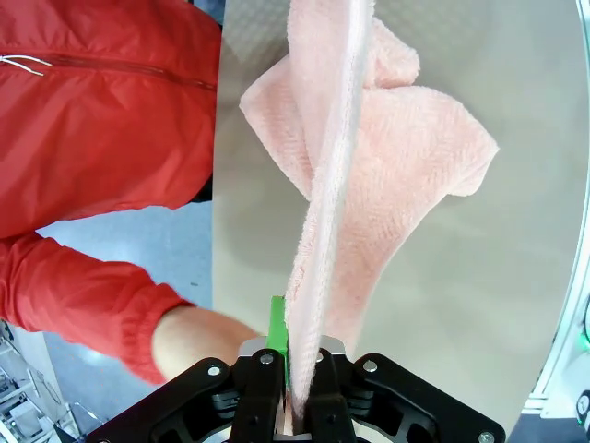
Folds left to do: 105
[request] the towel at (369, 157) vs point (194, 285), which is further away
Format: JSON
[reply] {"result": "point (194, 285)"}
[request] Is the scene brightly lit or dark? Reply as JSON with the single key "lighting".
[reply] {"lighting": "brightly lit"}
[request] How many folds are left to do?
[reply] 105 folds
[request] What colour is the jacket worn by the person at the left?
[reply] Red
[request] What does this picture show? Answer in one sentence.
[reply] A black gripper holds up part of a soft pink cloth over a pale tabletop, while a person in a red jacket is beside the table.
